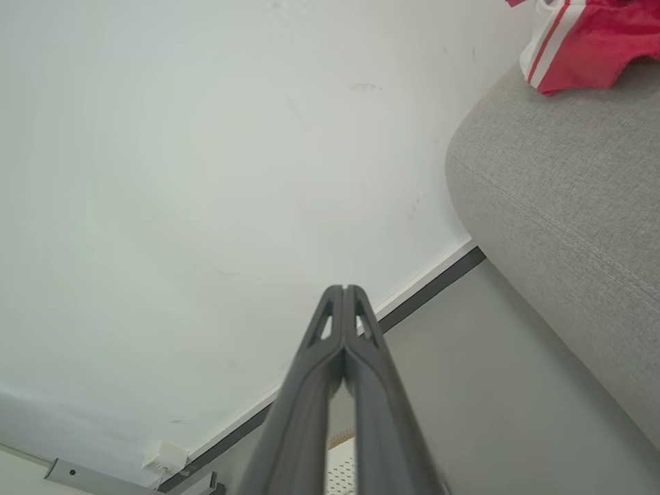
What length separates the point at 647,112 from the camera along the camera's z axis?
20.9cm

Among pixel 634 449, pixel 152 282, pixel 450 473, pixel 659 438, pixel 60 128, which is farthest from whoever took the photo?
pixel 152 282

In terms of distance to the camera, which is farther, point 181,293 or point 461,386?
point 181,293

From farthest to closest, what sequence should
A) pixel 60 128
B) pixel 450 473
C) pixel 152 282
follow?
pixel 152 282
pixel 60 128
pixel 450 473

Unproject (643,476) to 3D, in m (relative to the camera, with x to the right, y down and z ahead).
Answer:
(0.352, 0.256, 0.319)

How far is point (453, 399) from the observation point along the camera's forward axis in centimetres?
55.8

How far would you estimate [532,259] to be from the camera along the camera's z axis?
0.912 feet

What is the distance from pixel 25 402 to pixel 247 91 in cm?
94.4

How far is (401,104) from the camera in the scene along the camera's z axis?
560mm

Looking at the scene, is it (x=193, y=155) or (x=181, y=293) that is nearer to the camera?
(x=193, y=155)

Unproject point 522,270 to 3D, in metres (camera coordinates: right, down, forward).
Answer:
(0.183, 0.021, 0.307)

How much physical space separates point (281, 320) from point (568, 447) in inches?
22.30

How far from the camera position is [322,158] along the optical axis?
23.38 inches

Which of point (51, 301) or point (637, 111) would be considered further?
point (51, 301)

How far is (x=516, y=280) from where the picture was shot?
344 mm

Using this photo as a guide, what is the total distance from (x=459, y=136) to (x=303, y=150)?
0.263 m

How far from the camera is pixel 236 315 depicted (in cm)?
73.8

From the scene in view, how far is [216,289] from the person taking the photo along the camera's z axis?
0.706 meters

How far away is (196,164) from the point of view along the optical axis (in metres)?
0.587

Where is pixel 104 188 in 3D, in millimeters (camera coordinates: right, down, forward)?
(-386, -100, 594)

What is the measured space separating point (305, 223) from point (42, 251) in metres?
0.494

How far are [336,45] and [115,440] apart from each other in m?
1.120

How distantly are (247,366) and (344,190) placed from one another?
499 millimetres
